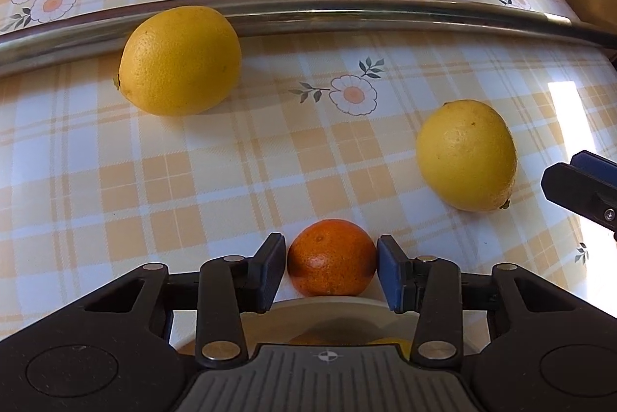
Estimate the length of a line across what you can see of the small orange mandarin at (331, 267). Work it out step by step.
Actual span: about 3.1 cm
Edge pixels: (331, 219), (331, 295)
Apparent span = 295 - 219 = 76 px
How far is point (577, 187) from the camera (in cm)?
13.4
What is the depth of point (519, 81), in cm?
27.9
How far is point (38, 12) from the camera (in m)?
0.188
